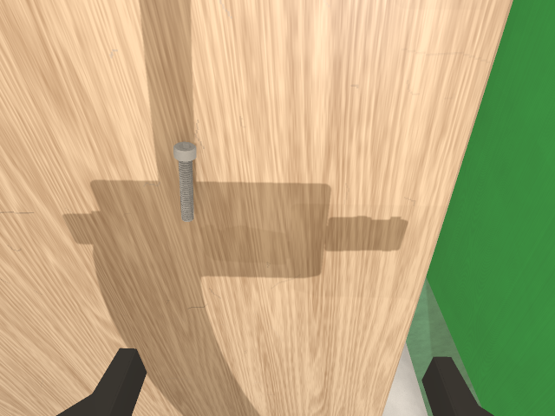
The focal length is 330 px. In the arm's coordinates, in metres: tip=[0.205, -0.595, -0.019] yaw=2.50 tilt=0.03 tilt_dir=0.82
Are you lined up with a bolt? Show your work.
Bolt: at (186, 178)
Where the gripper would land: (285, 226)
Error right in the image ≈ -0.043 m
Error up in the image ≈ 0.033 m
Image right, in the arm's axes = (cos(yaw), sin(yaw)) = (cos(2.50), sin(2.50)) = (-0.801, 0.598)
Image up, in the arm's axes = (-sin(yaw), cos(yaw)) = (-0.598, -0.801)
Move = error right × image right + error up × image up = -0.043 × (-0.801, 0.598) + 0.033 × (-0.598, -0.801) = (0.015, -0.052) m
Goal = tip + move = (0.205, -0.595) + (0.015, -0.052) = (0.220, -0.647) m
Distance to move = √(0.015² + (-0.052)²) = 0.054 m
Lined up (within 0.02 m)? 0.054 ≥ 0.02, so no
